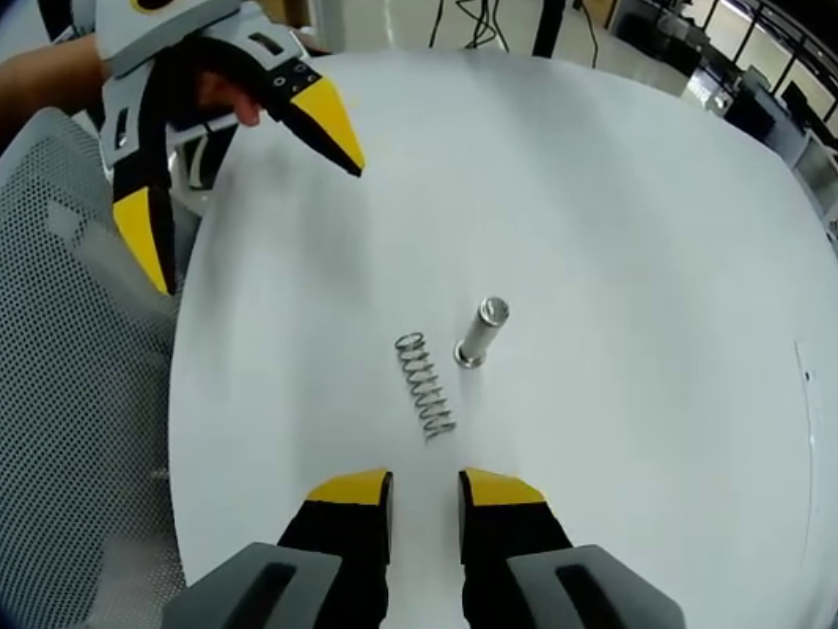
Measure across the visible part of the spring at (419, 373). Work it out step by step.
Physical span ≈ 5.3 cm
Edges: (407, 336), (440, 432)
Span in the image = √((440 − 407)² + (432 − 336)²) = 102 px
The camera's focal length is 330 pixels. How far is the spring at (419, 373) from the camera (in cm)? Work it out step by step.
Depth = focal length × physical span ÷ span in the image = 330 × 5.3 ÷ 102 = 17.1 cm
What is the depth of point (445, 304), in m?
0.185
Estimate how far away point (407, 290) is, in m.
0.189
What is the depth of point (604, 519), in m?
0.139
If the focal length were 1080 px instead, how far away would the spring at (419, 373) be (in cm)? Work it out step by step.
Depth = focal length × physical span ÷ span in the image = 1080 × 5.3 ÷ 102 = 56.1 cm
